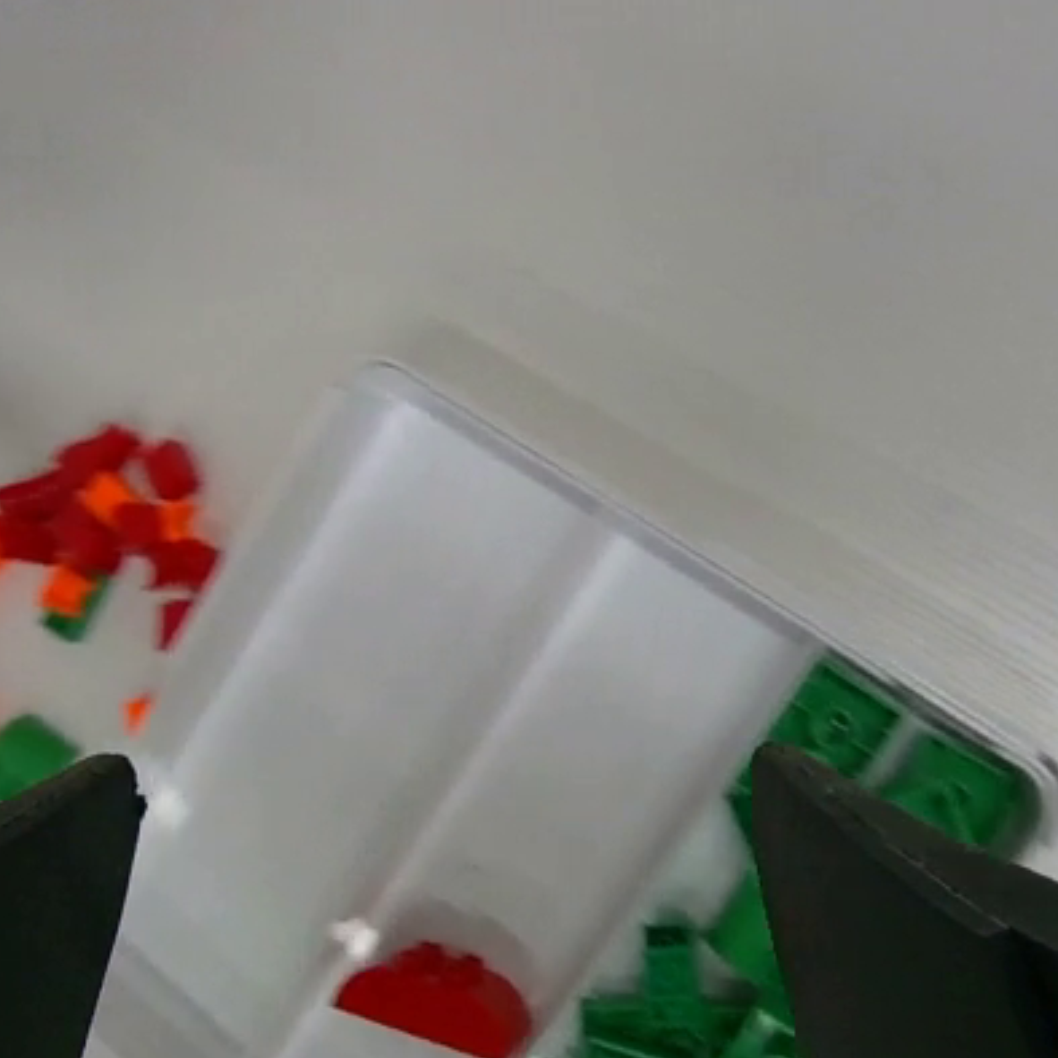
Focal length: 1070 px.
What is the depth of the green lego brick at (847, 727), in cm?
32.1
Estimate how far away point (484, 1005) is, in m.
0.35
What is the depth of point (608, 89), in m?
0.40
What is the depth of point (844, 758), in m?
0.33
